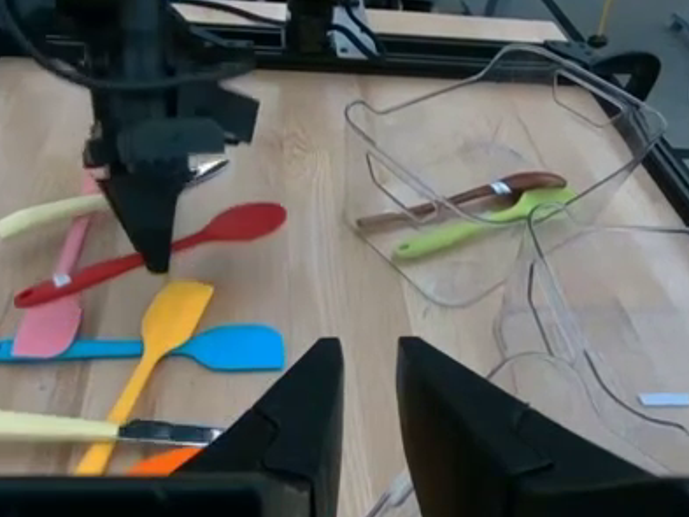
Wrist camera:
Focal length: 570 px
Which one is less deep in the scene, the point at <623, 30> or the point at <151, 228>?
The point at <151, 228>
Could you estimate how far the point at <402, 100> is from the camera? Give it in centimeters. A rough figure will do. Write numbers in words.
Sixty-eight centimetres
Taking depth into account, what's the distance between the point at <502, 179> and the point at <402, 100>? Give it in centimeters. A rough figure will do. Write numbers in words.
Eighteen centimetres
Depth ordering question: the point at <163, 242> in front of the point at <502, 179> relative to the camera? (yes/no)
Yes
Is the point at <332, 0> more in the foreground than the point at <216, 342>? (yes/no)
No
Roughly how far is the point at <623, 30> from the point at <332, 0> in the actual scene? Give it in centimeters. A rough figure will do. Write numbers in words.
Three hundred eighteen centimetres
